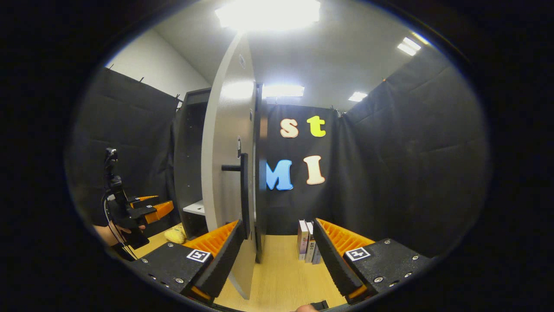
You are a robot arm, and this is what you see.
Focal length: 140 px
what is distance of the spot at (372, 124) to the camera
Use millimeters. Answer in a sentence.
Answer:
Along the camera's viewing axis, the spot at (372, 124) is 747 millimetres out.
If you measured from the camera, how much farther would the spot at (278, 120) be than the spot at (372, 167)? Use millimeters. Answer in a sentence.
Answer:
The depth offset of the spot at (278, 120) relative to the spot at (372, 167) is 483 millimetres.
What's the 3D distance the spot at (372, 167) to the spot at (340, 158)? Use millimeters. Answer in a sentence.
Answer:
The direct distance between the spot at (372, 167) and the spot at (340, 158) works out to 343 millimetres.
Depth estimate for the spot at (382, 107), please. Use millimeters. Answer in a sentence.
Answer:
Measured from the camera, the spot at (382, 107) is 616 millimetres away.
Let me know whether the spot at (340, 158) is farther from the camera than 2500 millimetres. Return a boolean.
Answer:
false
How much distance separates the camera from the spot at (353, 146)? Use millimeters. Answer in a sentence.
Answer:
The spot at (353, 146) has a depth from the camera of 965 millimetres.
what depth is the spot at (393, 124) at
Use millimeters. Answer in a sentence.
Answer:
The range from the camera to the spot at (393, 124) is 549 millimetres.
